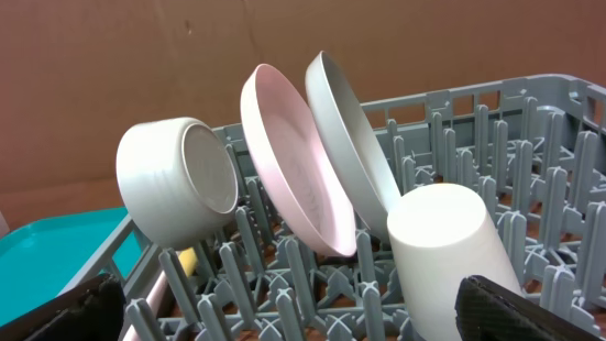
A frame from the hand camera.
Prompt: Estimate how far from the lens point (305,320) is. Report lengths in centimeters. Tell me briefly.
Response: Point (305,320) lies at roughly 28.4cm from the camera.

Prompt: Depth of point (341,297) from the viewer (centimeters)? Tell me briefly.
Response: The camera is separated from point (341,297) by 31.2cm.

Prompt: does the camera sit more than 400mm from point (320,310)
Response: Nope

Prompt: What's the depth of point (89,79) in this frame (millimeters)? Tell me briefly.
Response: The depth of point (89,79) is 627mm.

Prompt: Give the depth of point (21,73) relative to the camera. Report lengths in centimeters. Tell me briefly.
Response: Point (21,73) appears at a camera distance of 63.7cm.

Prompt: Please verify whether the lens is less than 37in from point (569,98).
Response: Yep

